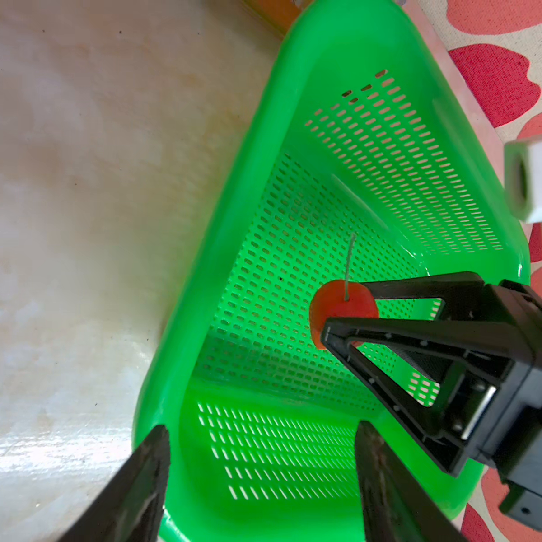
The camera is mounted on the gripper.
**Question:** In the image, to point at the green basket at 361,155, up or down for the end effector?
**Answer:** up

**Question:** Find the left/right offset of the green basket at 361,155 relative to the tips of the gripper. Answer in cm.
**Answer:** 8.1 centimeters right

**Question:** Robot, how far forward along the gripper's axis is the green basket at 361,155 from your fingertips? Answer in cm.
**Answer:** 18.8 centimeters

